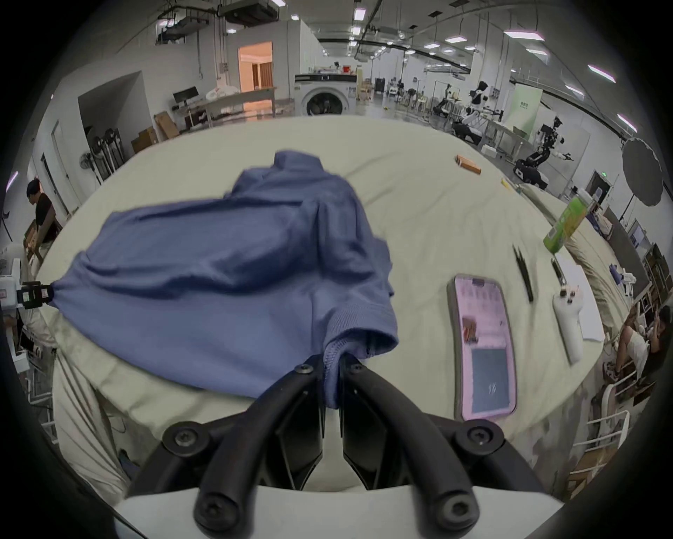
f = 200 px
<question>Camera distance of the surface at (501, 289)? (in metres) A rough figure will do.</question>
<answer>The surface at (501, 289) sits about 0.20 m away.</answer>
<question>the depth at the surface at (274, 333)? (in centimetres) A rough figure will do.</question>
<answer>Roughly 14 cm.</answer>
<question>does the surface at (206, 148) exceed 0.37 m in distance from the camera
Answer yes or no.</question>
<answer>yes</answer>
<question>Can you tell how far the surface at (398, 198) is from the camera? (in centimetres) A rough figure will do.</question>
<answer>Somewhere near 32 cm.</answer>
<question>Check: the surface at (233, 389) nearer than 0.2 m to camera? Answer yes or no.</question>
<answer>yes</answer>
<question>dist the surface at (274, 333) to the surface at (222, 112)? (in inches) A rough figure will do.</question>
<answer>Around 286 in, point to point.</answer>
